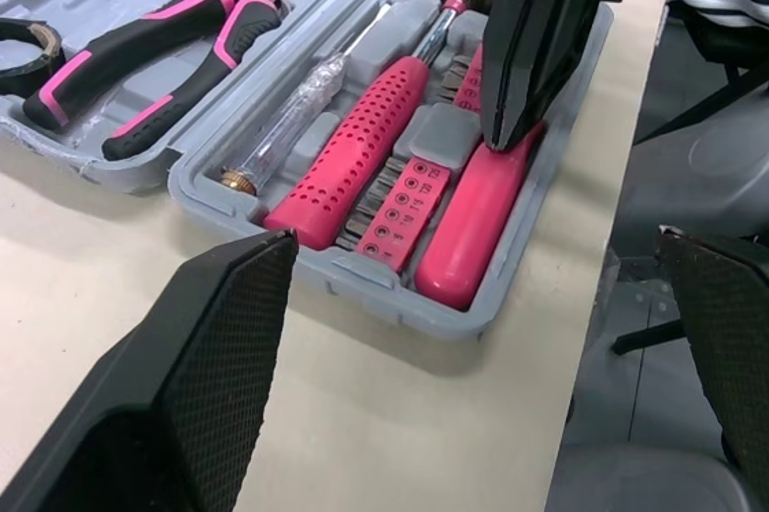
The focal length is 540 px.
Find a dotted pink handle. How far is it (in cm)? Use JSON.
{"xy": [315, 210], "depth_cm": 17.9}
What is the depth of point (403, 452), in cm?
15.4
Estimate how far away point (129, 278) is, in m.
0.17
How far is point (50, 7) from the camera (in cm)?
23.6
